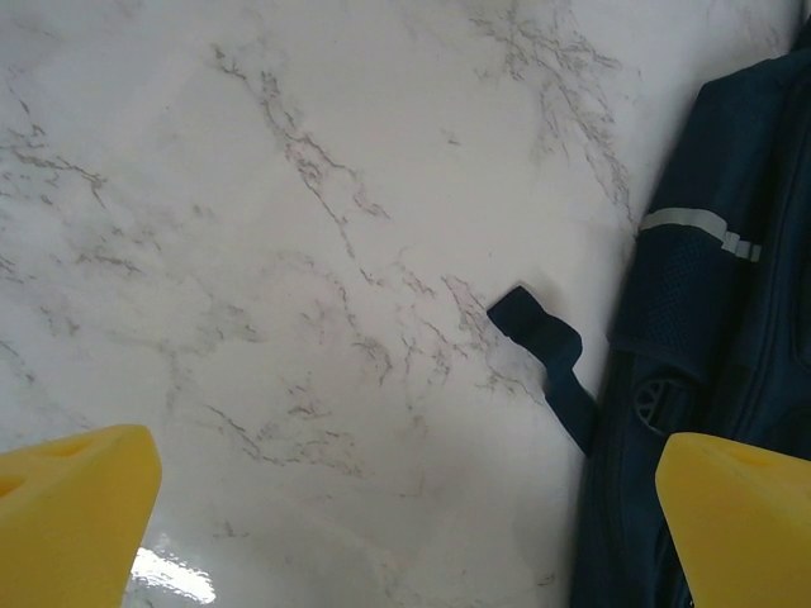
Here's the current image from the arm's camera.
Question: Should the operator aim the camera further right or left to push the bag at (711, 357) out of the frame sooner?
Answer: left

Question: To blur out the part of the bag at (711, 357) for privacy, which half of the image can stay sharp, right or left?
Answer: left

